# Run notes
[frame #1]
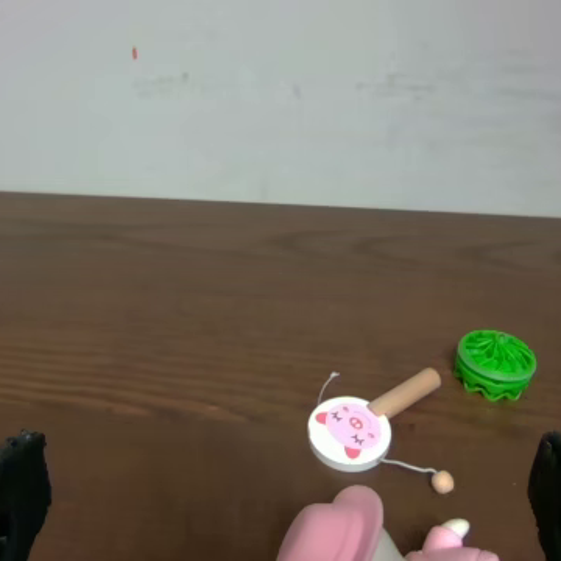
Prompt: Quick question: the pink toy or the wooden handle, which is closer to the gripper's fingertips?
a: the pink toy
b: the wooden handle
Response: a

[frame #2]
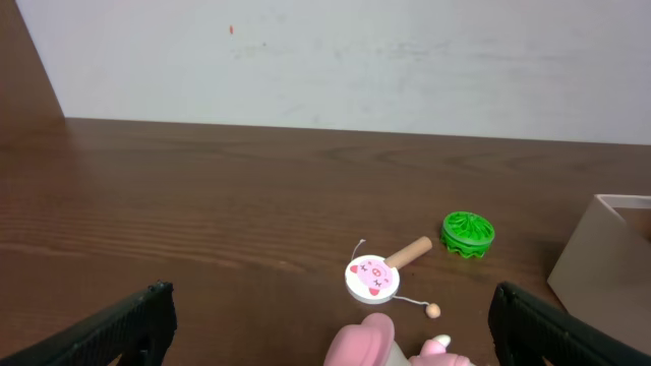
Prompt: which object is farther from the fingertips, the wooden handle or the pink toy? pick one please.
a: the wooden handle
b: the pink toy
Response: a

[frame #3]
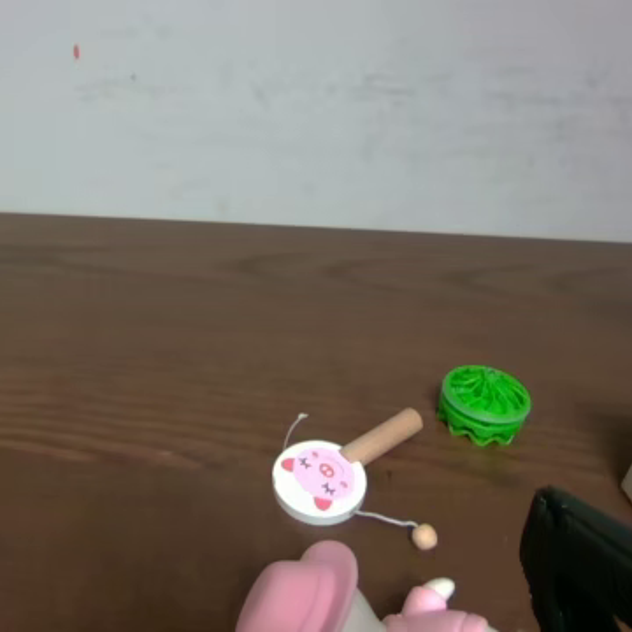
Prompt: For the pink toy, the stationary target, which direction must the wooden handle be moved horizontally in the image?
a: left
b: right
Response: a

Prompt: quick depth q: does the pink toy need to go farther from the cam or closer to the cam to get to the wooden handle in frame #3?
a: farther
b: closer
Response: a

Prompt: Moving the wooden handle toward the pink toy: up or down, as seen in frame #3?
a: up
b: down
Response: b

